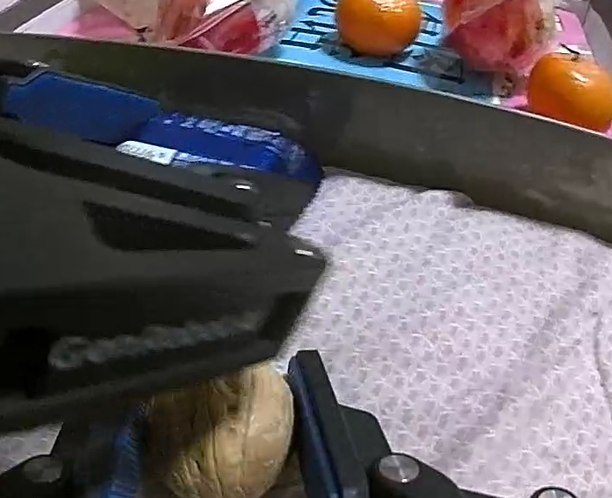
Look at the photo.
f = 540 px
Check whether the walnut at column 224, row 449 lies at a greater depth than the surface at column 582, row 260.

no

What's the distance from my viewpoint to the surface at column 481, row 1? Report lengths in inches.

~7.4 in

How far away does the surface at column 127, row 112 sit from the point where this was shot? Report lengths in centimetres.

~15.3 cm

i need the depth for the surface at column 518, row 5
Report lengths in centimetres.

~18.8 cm

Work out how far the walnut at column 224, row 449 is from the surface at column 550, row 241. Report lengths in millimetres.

~119 mm

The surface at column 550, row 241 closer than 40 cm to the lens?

yes

